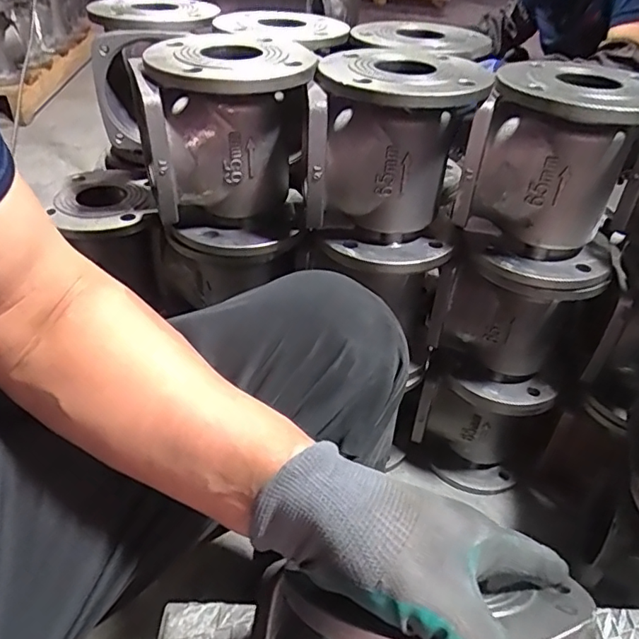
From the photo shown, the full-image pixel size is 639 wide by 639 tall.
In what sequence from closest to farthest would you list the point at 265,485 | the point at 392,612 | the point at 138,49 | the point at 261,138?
the point at 392,612 → the point at 265,485 → the point at 261,138 → the point at 138,49

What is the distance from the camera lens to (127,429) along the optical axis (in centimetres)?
30.9

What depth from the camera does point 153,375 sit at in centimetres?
31.7

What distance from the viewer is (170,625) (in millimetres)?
491

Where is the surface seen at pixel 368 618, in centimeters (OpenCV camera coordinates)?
(2.4, 14.4, 25.9)

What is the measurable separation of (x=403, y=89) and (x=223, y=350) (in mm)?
332

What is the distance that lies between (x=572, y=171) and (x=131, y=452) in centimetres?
58.6

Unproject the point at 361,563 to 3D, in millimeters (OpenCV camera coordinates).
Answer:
(19, 112, 247)

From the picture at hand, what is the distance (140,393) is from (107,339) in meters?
0.042

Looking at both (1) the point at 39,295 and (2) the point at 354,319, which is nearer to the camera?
(1) the point at 39,295

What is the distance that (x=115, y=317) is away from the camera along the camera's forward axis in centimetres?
33.9

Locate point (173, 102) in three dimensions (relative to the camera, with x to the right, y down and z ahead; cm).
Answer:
(-15.1, -22.5, 55.7)

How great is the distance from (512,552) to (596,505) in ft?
2.058

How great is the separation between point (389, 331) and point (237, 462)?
16.0 cm

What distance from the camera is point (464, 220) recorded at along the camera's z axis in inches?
26.71

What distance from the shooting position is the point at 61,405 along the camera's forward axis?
1.067 feet

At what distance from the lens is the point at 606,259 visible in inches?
28.13

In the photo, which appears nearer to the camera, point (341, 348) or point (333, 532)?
point (333, 532)

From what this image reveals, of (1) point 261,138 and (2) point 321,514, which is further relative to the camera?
(1) point 261,138

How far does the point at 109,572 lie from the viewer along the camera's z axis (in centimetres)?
35.2

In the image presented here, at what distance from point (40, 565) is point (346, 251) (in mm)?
440

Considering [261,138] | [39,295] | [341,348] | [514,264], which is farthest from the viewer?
[514,264]

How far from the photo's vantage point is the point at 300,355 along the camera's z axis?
1.210ft
